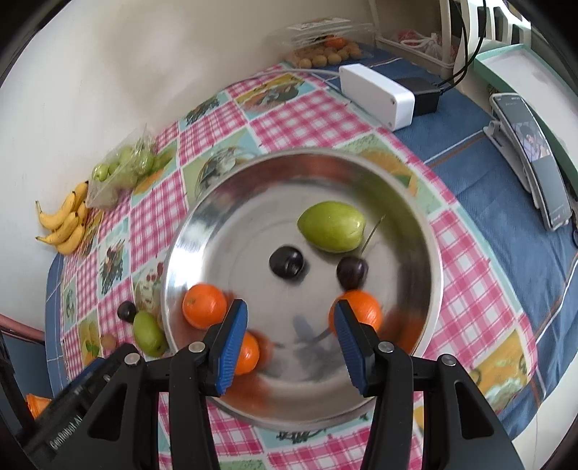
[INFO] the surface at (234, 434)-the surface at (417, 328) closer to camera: the surface at (417, 328)
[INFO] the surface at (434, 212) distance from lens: 17 centimetres
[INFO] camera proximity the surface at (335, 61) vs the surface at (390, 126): the surface at (390, 126)
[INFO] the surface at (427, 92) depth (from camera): 18 centimetres
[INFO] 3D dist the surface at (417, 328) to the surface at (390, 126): 21 centimetres
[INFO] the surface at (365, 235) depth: 18 centimetres
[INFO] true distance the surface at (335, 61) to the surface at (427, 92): 21 centimetres
